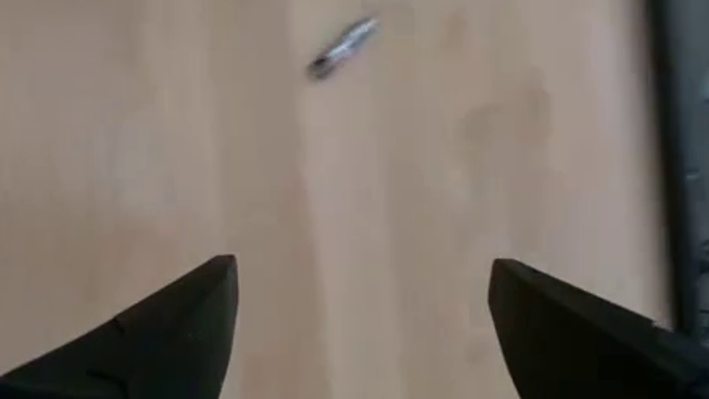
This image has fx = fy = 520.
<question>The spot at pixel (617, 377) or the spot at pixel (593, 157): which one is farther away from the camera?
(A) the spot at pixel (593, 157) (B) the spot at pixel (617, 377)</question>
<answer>(A)</answer>
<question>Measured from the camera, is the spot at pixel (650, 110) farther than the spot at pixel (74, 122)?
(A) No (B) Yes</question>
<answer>(B)</answer>
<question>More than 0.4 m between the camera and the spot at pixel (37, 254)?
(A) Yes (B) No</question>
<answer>(B)</answer>
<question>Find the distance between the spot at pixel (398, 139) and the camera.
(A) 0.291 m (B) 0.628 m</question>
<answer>(A)</answer>
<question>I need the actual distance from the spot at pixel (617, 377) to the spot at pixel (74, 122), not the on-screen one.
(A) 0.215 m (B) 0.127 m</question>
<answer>(A)</answer>
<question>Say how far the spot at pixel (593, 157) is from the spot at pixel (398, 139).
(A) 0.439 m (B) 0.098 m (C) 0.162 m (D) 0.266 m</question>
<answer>(C)</answer>
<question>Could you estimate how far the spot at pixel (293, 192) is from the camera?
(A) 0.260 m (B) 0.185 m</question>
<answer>(A)</answer>
